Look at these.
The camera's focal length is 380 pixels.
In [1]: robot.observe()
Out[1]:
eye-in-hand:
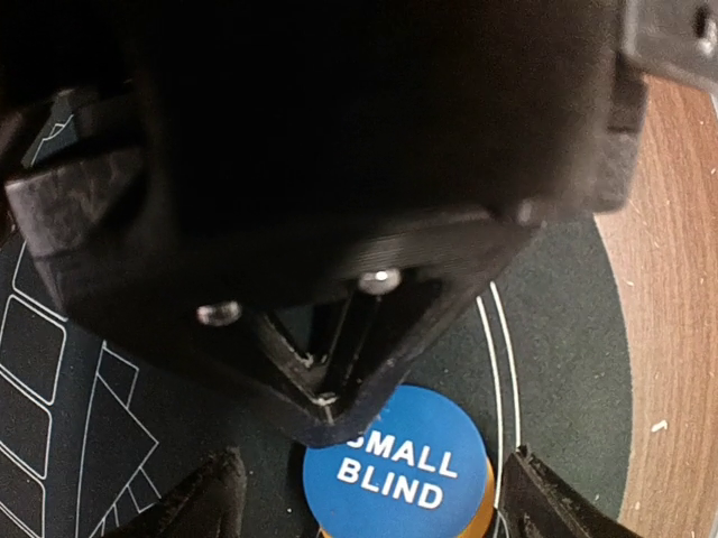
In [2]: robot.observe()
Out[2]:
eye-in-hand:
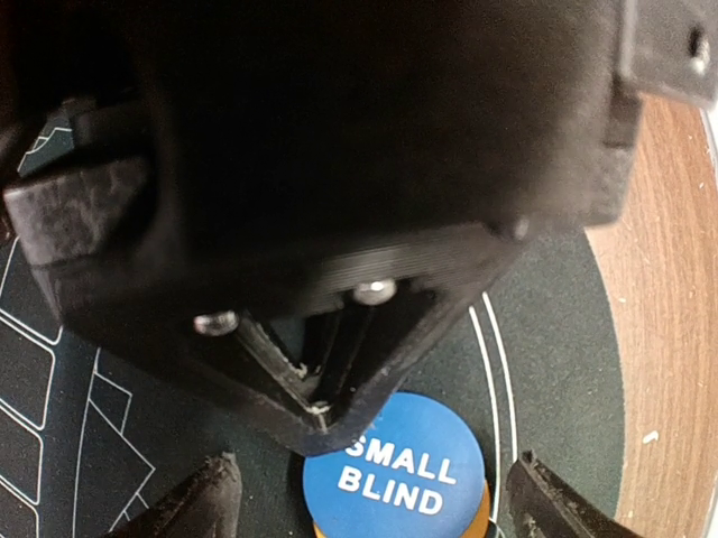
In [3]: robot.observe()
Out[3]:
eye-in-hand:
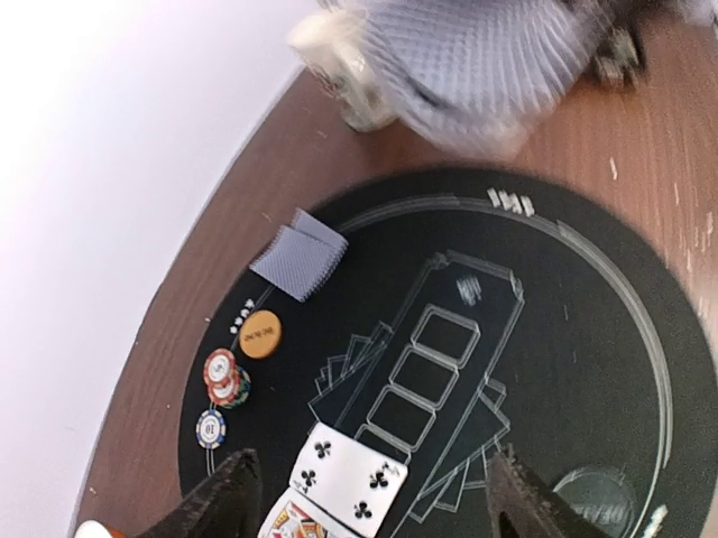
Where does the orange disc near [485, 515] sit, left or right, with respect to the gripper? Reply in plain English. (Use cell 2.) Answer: The side of the gripper that the orange disc near [485, 515] is on is the right.
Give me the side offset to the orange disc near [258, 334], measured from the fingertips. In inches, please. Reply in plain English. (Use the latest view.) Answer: The lateral offset of the orange disc near [258, 334] from the gripper fingertips is 4.5 in left.
